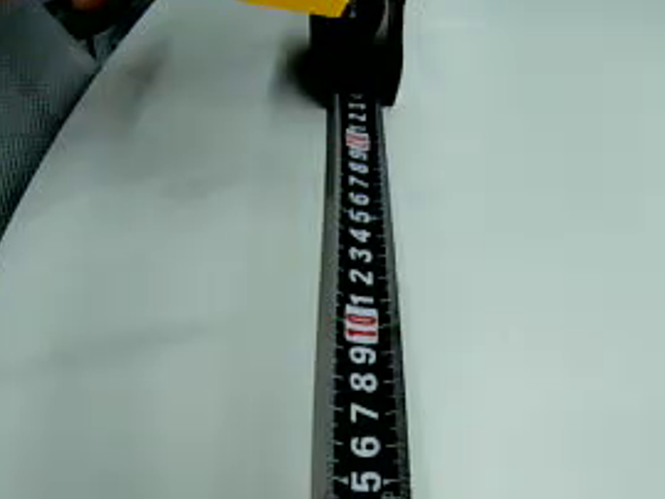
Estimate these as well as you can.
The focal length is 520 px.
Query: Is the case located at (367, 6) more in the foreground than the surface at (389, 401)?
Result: no
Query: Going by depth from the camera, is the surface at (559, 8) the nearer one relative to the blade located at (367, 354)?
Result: no
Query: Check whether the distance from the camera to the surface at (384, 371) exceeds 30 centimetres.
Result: no
